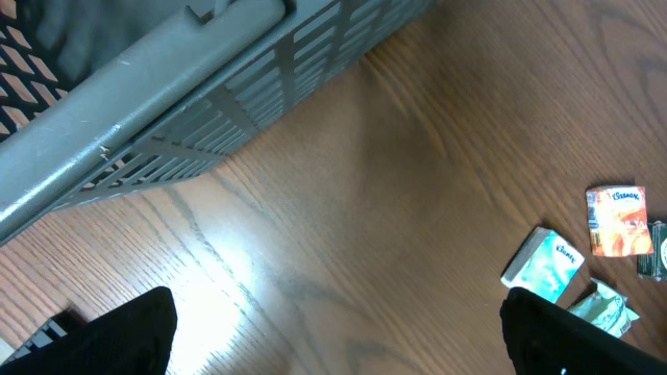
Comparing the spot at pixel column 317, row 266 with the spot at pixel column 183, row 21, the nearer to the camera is the spot at pixel column 183, row 21.
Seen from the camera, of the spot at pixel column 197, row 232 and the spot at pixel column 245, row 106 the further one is the spot at pixel column 197, row 232.
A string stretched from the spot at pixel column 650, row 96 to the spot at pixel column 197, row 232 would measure 53.4 cm.
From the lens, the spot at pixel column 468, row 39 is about 37.4 cm away.
